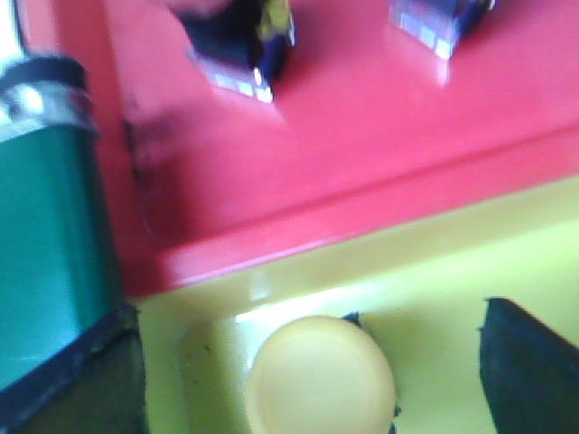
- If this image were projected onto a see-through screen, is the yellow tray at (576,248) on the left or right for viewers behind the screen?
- left
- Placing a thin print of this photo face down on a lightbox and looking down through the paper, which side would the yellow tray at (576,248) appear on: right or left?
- left
